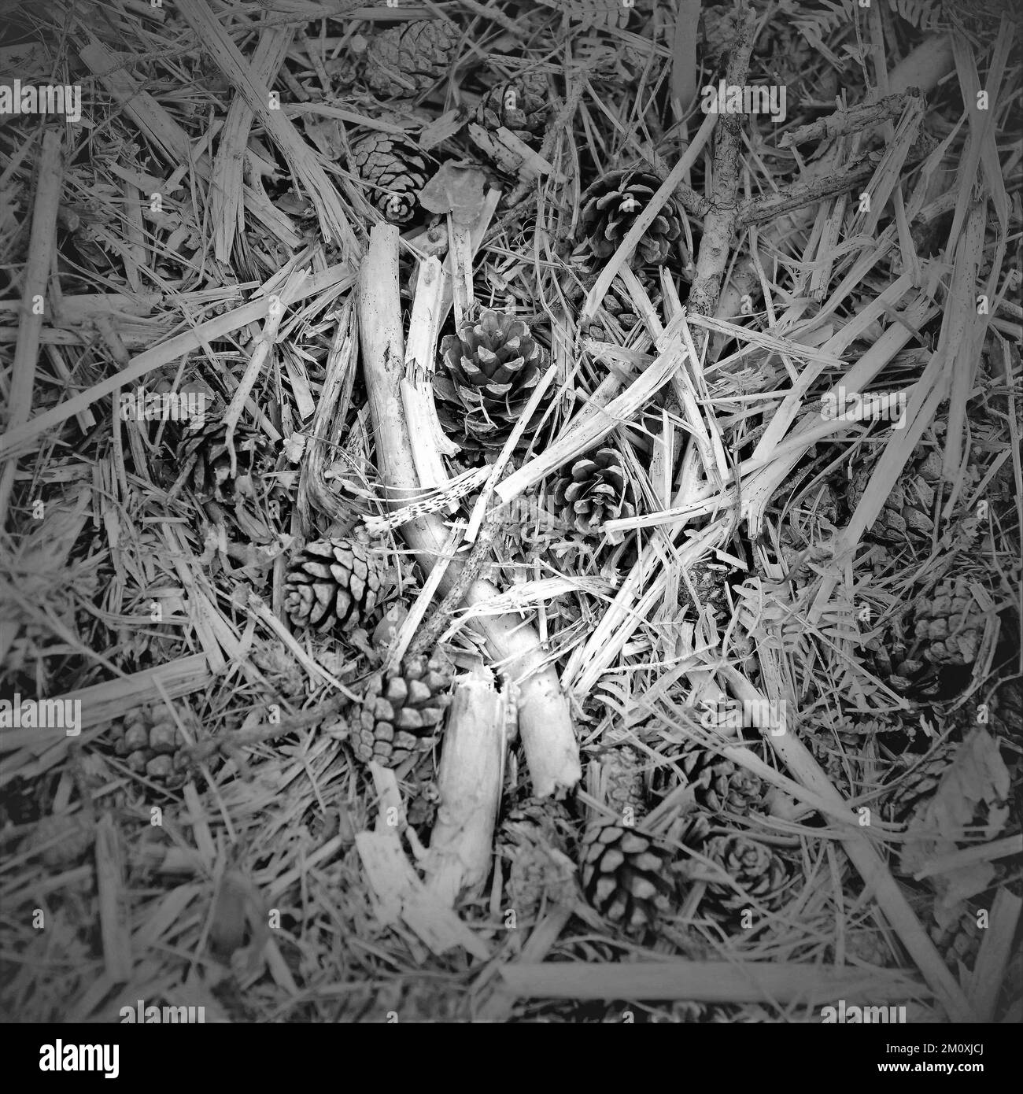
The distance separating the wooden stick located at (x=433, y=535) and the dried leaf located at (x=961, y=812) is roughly 20.1 centimetres.
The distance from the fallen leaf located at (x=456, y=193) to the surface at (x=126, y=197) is 11.8 centimetres.
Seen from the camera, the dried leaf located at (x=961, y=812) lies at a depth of 37.7 centimetres.
